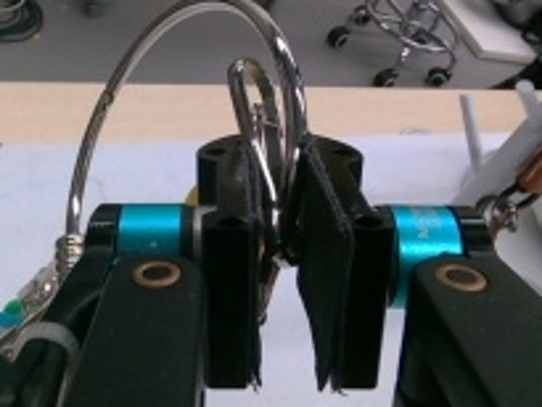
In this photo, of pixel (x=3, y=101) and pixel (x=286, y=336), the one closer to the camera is pixel (x=286, y=336).
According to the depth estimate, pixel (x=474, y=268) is 3 inches from the camera.
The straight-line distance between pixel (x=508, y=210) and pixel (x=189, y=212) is 12 inches.
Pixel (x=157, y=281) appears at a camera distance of 3 inches.
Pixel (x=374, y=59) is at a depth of 73 inches.
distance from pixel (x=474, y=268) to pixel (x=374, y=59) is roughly 73 inches
